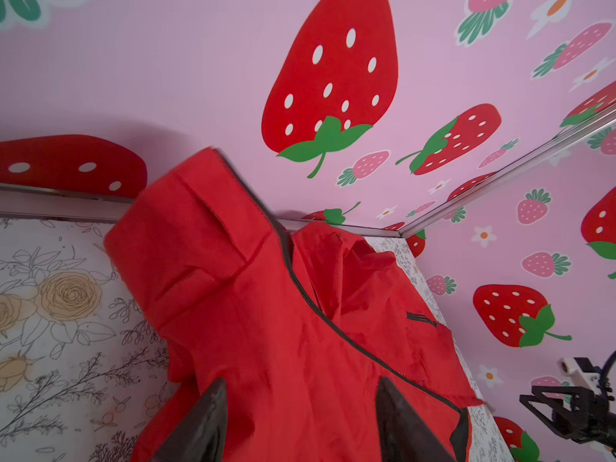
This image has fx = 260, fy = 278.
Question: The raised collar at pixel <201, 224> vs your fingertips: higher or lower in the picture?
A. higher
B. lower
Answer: A

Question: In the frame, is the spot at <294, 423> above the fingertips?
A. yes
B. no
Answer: B

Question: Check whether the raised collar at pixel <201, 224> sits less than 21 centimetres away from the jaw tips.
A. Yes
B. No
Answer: A

